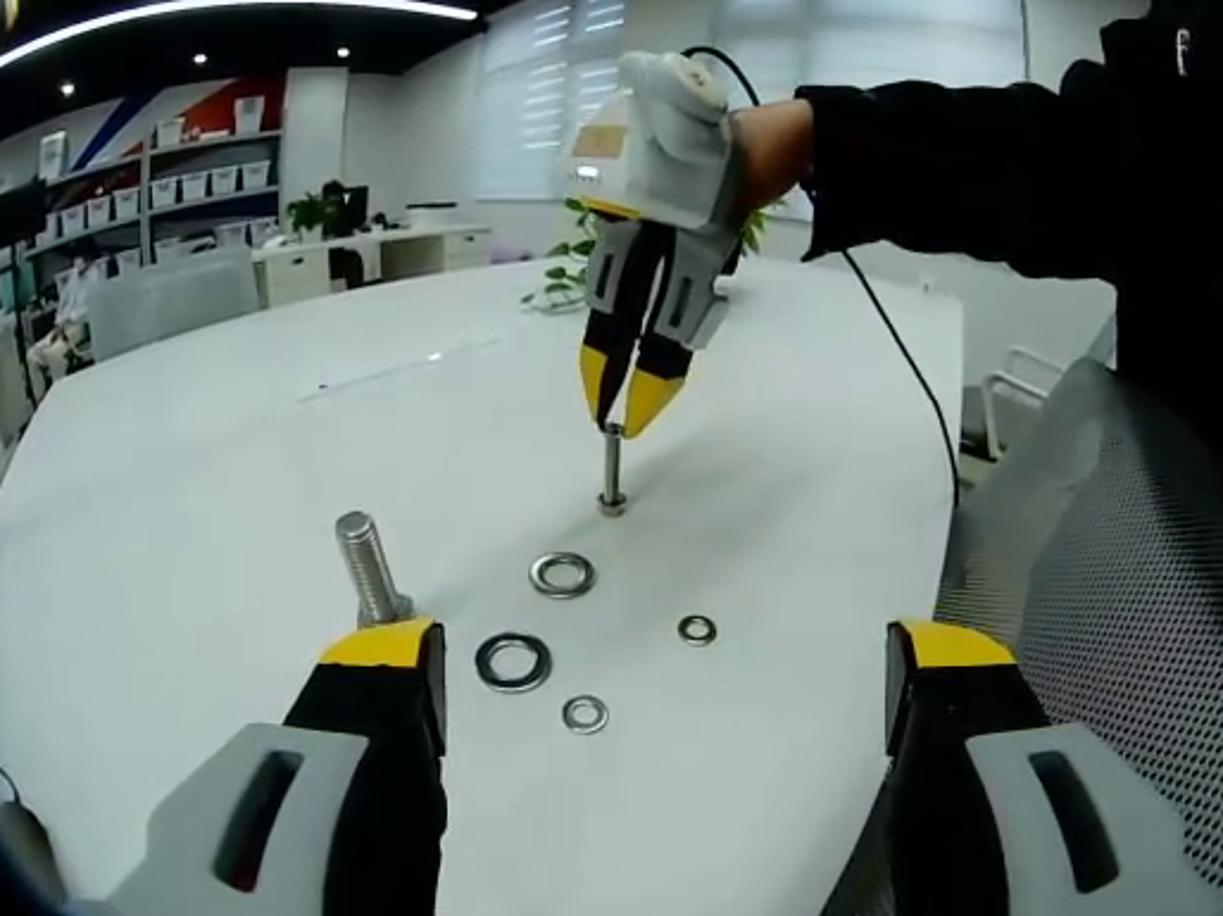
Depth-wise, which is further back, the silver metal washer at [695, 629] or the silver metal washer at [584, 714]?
silver metal washer at [695, 629]

